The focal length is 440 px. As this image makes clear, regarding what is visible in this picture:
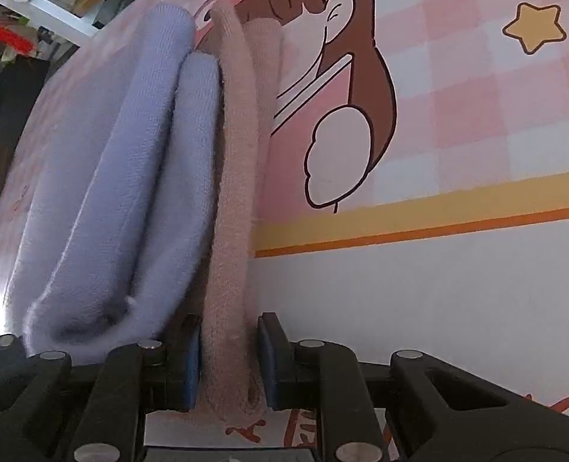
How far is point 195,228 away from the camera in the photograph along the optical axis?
15.5 cm

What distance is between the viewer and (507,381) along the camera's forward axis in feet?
0.36

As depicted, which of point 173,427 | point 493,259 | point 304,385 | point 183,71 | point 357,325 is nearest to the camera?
point 304,385

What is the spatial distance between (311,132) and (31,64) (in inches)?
28.62

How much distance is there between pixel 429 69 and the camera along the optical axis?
16.1cm

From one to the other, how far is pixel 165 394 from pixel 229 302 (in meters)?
0.04

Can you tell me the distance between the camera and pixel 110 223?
0.16 meters

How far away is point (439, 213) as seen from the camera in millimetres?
141

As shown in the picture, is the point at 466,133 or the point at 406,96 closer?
the point at 466,133

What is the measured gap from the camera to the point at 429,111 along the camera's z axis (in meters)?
0.15

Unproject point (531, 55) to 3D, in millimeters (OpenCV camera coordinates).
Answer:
(90, -60, 132)

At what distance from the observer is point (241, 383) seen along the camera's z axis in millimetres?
127

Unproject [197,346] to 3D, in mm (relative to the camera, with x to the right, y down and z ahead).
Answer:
(-23, 31, 117)

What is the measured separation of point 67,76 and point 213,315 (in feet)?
1.88

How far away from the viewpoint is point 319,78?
20.2cm

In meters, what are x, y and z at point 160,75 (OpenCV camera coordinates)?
(-0.054, -0.070, 0.185)

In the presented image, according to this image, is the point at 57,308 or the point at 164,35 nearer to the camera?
the point at 57,308

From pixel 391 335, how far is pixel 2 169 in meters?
0.68

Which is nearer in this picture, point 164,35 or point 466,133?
point 466,133

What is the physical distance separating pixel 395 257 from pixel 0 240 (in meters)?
0.56

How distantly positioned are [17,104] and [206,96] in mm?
665

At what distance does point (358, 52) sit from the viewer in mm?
190

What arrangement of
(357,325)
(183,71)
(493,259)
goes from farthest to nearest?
1. (183,71)
2. (357,325)
3. (493,259)
